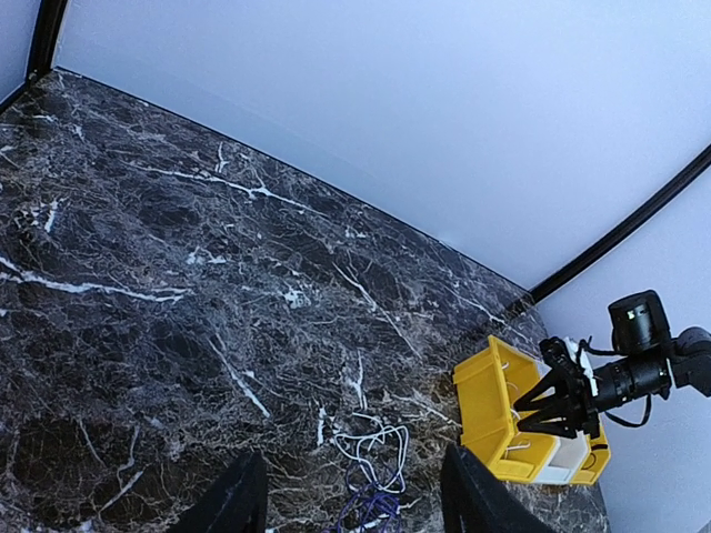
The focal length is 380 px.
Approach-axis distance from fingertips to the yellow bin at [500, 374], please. around 277 millimetres
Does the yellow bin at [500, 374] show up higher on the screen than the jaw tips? yes
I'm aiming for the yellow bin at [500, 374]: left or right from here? right
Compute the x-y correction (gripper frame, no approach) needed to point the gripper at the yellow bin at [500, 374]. right by 184 millimetres and down by 206 millimetres
